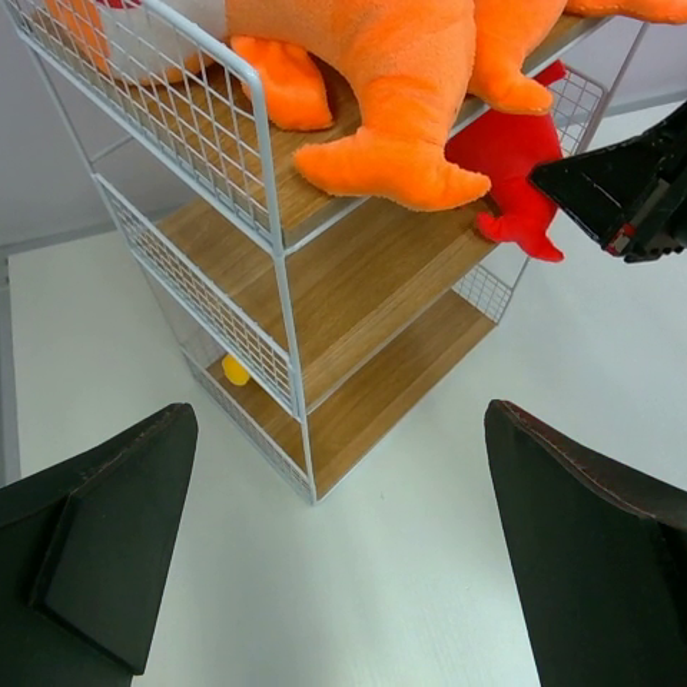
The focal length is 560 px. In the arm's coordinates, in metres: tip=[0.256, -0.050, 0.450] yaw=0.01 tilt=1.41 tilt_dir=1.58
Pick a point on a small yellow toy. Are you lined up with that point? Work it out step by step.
Small yellow toy: pixel (234, 378)
Spot straight below the gripper: (342, 603)
Offset right in the image ≈ -0.103 m
Offset up in the image ≈ 0.187 m
Image right, in the arm's axes = (cos(yaw), sin(yaw)) = (cos(0.01), sin(0.01)) = (1.000, 0.010)
Image up, in the arm's axes = (-sin(yaw), cos(yaw)) = (-0.010, 1.000)
Move = offset right × image right + offset up × image up = -0.103 × (1.000, 0.010) + 0.187 × (-0.010, 1.000) = (-0.105, 0.186) m
Goal = tip + move = (0.256, -0.050) + (-0.105, 0.186) = (0.151, 0.136) m
Length of the move = √((-0.105)² + 0.186²) = 0.214 m
Lined up (within 0.02 m)? 0.214 ≥ 0.02, so no
